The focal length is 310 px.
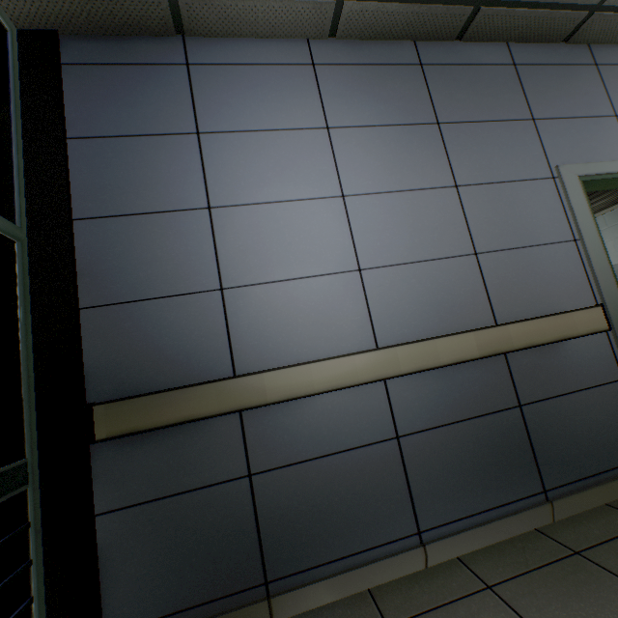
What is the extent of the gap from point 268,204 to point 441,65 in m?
1.75

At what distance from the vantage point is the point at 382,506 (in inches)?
64.3

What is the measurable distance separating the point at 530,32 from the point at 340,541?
12.3ft

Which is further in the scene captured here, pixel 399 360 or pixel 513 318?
pixel 513 318

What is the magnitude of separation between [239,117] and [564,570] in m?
2.92

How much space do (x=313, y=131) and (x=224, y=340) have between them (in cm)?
144

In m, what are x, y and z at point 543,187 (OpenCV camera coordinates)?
(1.69, -0.87, 2.23)

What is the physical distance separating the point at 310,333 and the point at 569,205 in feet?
6.96

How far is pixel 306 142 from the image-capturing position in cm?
197

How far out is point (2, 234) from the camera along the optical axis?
1.43 m

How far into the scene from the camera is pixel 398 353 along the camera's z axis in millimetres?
1744

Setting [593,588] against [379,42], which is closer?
[593,588]

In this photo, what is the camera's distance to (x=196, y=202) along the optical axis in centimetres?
177

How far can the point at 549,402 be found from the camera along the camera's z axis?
1.92 m

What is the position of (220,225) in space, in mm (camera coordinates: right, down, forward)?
(-507, -479, 1771)

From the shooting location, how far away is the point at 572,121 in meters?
2.41

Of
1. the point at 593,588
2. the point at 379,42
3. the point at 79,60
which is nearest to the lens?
the point at 593,588

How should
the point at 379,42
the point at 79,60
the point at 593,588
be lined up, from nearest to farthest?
1. the point at 593,588
2. the point at 79,60
3. the point at 379,42

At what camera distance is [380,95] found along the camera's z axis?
214 centimetres

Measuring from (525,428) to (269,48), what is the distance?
291cm

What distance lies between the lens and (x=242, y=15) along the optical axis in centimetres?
191

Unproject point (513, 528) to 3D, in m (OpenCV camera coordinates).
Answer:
(1.13, 1.21, 1.71)
